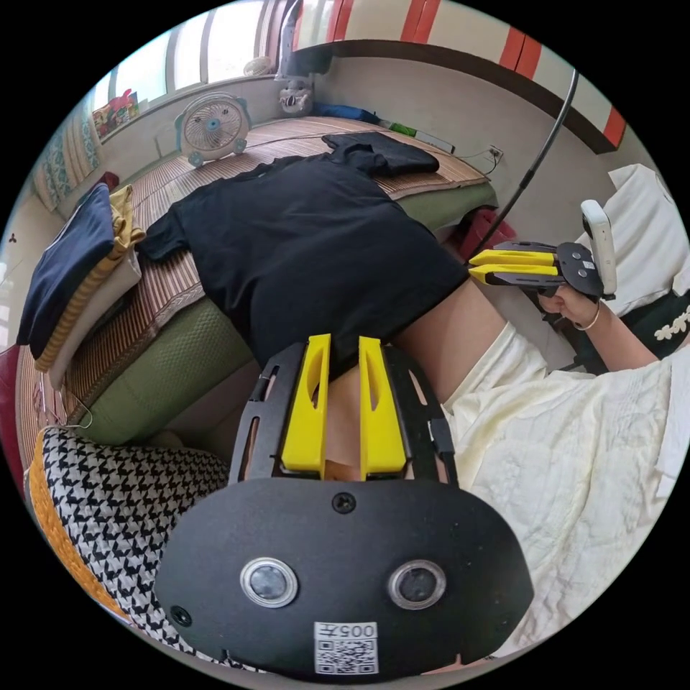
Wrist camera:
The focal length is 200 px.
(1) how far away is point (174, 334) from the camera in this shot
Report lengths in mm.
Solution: I'd estimate 259 millimetres.
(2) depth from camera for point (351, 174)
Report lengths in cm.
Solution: It's roughly 43.5 centimetres from the lens.
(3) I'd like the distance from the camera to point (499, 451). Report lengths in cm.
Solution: Depth: 13.9 centimetres.
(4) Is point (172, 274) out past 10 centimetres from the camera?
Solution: yes
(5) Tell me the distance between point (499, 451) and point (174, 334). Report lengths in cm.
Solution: Straight line: 45.3 centimetres.
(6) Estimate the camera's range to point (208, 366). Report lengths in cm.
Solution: About 30.6 centimetres from the camera.
